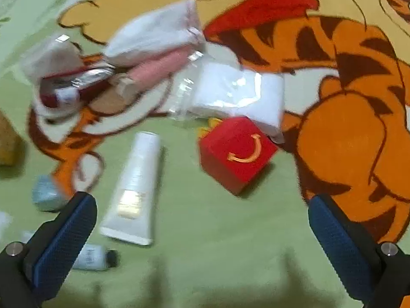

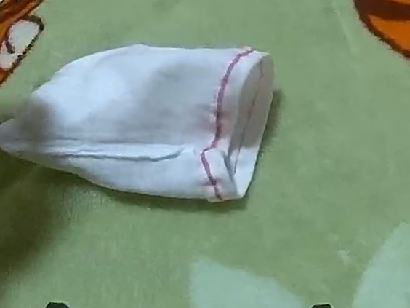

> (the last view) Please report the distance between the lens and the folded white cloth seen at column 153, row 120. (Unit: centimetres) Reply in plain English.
About 19.5 centimeters from the camera.
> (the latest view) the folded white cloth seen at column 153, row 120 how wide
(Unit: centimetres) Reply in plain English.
Just about 6.9 centimeters.
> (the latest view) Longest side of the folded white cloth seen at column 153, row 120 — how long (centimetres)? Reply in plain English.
Looks like 11.9 centimeters.
